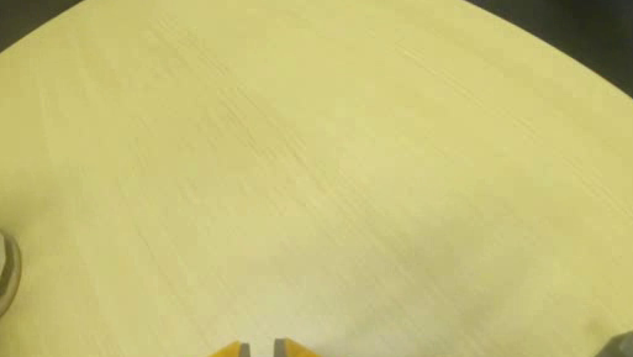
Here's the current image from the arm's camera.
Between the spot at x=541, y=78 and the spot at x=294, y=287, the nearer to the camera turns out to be the spot at x=294, y=287.
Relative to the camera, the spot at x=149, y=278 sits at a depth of eight inches.
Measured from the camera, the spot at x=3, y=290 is eight inches away.
